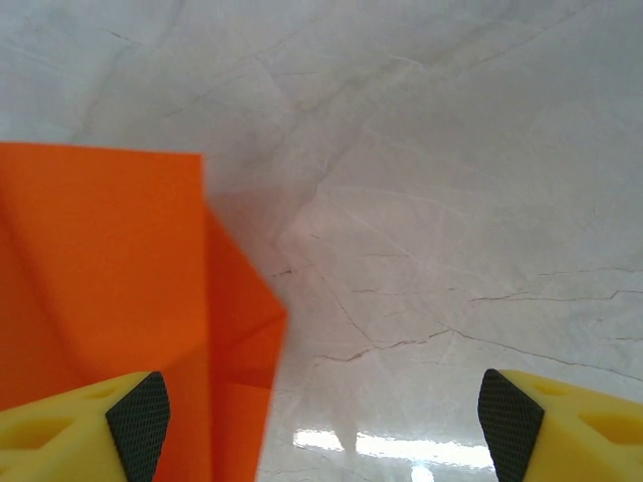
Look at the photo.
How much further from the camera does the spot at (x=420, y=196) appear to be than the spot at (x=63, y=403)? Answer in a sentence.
How much farther the spot at (x=420, y=196) is than the spot at (x=63, y=403) from the camera: 3.9 inches.

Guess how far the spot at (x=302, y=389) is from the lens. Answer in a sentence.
Relative to the camera, the spot at (x=302, y=389) sits at a depth of 8.0 inches.

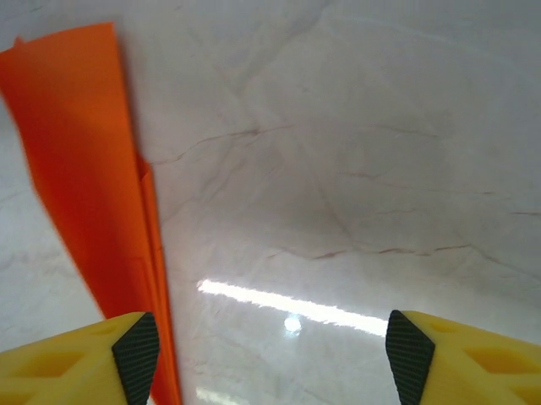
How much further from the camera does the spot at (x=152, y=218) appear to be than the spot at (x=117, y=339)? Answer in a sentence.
How much farther the spot at (x=152, y=218) is than the spot at (x=117, y=339) from the camera: 2.9 inches.

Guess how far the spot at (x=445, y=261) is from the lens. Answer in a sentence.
Relative to the camera, the spot at (x=445, y=261) sits at a depth of 4.3 inches.

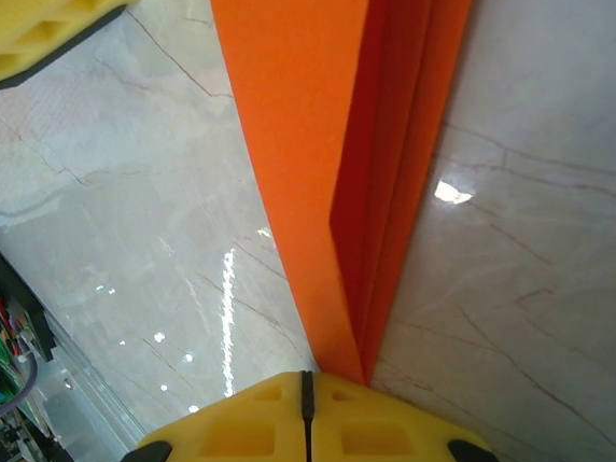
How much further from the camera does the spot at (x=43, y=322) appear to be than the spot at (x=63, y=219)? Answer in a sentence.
How much farther the spot at (x=43, y=322) is than the spot at (x=63, y=219) from the camera: 5.6 inches.

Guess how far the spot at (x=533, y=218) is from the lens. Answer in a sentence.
Relative to the camera, the spot at (x=533, y=218) sits at a depth of 1.9 inches.

